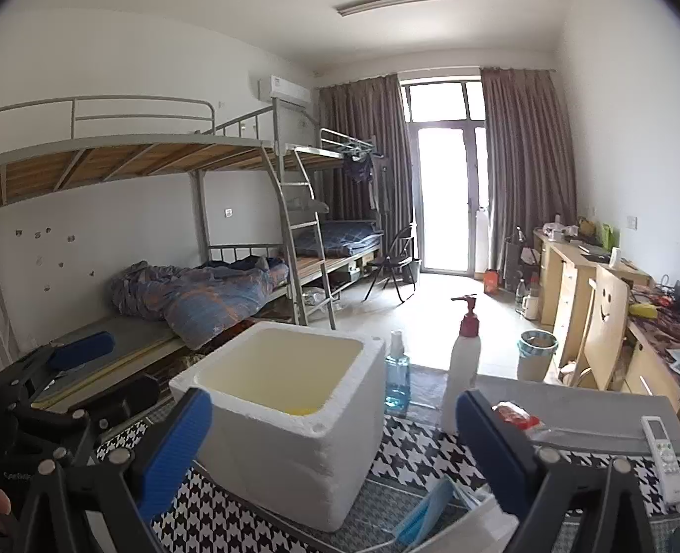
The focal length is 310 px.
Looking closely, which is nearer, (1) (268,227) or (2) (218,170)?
(2) (218,170)

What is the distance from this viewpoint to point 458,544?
0.176 meters

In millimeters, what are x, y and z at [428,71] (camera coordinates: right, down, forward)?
(1172, -2753, 3248)

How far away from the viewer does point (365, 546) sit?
0.714 ft

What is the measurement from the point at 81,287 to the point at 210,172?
1.619m

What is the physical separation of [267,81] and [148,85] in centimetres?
150.5

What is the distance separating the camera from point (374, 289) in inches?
138.57

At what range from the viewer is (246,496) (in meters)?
0.272

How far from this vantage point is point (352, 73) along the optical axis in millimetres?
3667

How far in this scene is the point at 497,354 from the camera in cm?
193.1

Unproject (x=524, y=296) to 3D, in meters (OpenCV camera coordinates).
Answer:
(1.784, 0.151, 2.547)

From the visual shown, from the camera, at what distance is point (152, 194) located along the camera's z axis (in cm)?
211.5

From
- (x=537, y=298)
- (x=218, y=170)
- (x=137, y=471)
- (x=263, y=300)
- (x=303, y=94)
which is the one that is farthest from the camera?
(x=303, y=94)

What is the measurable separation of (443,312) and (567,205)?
2119 millimetres

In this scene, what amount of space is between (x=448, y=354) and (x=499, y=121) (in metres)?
2.894

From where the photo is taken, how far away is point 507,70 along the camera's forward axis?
2717 millimetres

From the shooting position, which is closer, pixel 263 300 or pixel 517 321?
pixel 263 300

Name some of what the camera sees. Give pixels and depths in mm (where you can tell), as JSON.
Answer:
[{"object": "foam box", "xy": [282, 414], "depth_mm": 219}, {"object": "pump bottle", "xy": [463, 359], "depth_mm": 351}, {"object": "remote", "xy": [664, 458]}, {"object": "blue spray bottle", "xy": [397, 374], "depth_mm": 440}]
